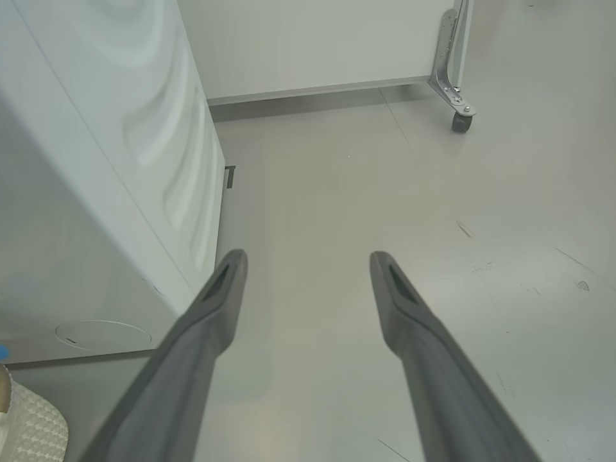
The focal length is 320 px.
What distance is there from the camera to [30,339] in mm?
363

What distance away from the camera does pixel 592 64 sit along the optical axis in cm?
111.9

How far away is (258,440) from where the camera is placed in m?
0.372

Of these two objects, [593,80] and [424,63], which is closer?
[424,63]

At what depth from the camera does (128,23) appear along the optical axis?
0.330 meters

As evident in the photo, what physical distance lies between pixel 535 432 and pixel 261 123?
3.008 ft

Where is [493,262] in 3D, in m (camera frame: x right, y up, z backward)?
(0.316, -0.055, -0.549)

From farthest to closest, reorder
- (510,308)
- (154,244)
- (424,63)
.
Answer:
(424,63) → (510,308) → (154,244)

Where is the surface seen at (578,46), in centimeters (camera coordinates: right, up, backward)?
(102.6, 70.2, -124.5)

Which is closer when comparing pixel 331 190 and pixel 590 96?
pixel 331 190

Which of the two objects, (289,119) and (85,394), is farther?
(289,119)

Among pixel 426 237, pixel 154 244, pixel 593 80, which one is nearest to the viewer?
pixel 154 244

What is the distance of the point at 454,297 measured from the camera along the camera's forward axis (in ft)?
1.657

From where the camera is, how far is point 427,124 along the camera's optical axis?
2.915 ft

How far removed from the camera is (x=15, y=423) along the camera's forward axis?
27.8 centimetres

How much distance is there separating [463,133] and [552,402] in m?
0.659

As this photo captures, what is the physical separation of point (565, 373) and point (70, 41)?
2.114 ft

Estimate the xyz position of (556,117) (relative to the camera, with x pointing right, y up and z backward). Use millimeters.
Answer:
(662, 304, -876)

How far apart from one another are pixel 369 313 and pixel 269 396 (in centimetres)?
19.5

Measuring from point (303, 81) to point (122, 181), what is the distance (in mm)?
712

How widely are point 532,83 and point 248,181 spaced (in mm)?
959

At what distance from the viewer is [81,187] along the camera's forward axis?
219mm

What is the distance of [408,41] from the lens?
2.763ft
